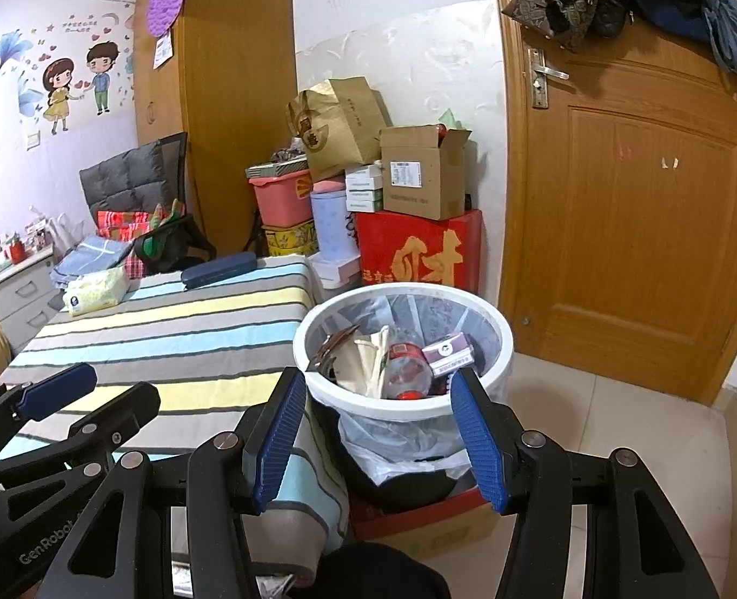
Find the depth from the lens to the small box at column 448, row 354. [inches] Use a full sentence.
The distance from the camera to the small box at column 448, row 354 is 13.8 inches.
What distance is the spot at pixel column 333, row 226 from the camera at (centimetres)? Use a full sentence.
The spot at pixel column 333, row 226 lies at roughly 116.0 centimetres from the camera.
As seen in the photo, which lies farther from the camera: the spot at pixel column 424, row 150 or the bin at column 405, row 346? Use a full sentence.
As for the spot at pixel column 424, row 150 and the bin at column 405, row 346, the farther away is the spot at pixel column 424, row 150.
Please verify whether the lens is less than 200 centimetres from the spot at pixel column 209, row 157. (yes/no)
Yes.
